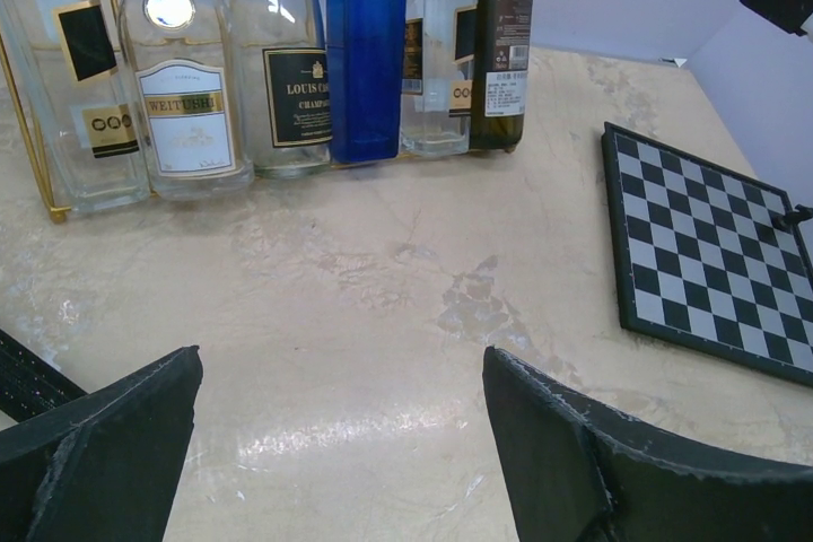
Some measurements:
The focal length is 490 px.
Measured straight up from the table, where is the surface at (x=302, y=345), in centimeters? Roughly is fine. 0 centimetres
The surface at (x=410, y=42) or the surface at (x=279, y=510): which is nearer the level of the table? The surface at (x=279, y=510)
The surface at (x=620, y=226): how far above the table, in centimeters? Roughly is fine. 2 centimetres
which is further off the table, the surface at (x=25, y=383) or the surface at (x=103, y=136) The surface at (x=103, y=136)
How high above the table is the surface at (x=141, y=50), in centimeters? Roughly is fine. 14 centimetres
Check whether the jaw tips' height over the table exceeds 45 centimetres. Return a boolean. False
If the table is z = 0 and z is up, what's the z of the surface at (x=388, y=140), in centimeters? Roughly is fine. 5 centimetres
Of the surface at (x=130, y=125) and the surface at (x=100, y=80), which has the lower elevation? The surface at (x=130, y=125)
